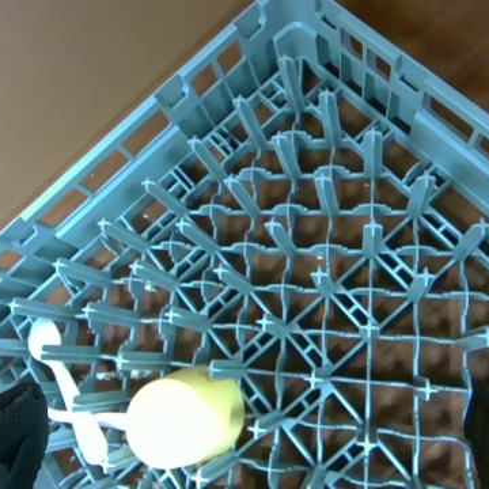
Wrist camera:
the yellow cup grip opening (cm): 6.1
